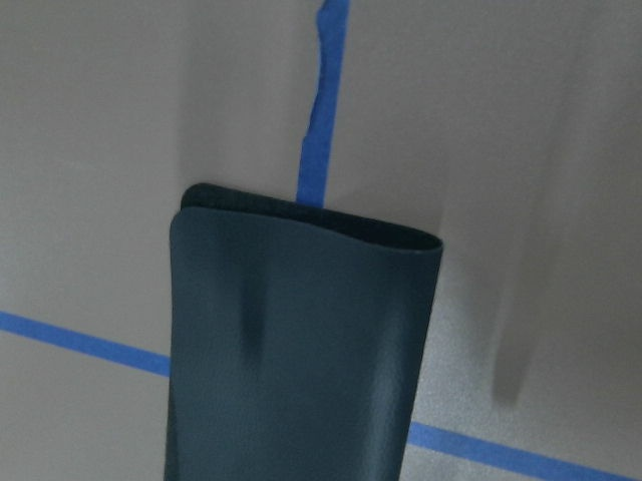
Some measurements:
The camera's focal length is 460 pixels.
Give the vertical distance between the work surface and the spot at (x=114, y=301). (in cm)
0.0 centimeters
